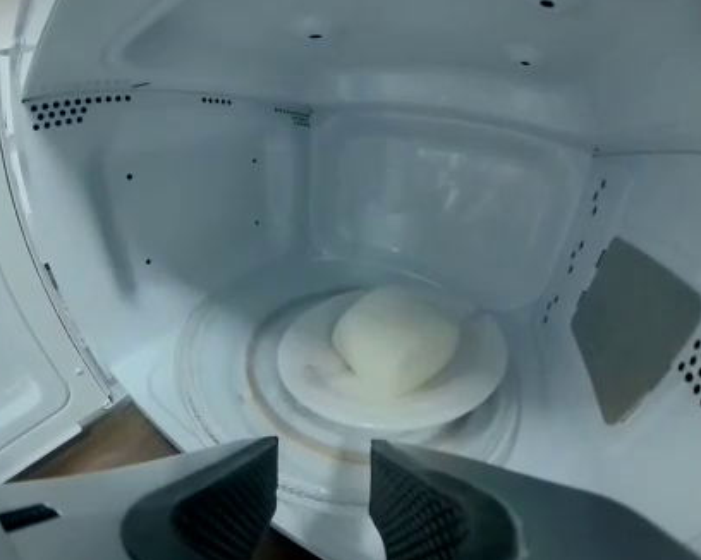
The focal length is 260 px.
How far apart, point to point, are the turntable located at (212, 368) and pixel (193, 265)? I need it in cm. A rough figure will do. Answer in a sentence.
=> The estimated distance from pixel (193, 265) to the turntable located at (212, 368) is 10 cm.
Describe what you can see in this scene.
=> The camera looks into an open microwave with a white interior and a clear turntable. A pale, rounded lump sits on a white plate on the turntable. Two dark gripper fingers reach in from the bottom of the view.
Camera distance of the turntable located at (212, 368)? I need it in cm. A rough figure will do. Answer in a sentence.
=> Measured from the camera, the turntable located at (212, 368) is 15 cm away.
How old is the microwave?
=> I can't tell the microwave's age from this photo.
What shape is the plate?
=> Round
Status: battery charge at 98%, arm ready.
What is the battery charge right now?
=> The battery charge is 98%.
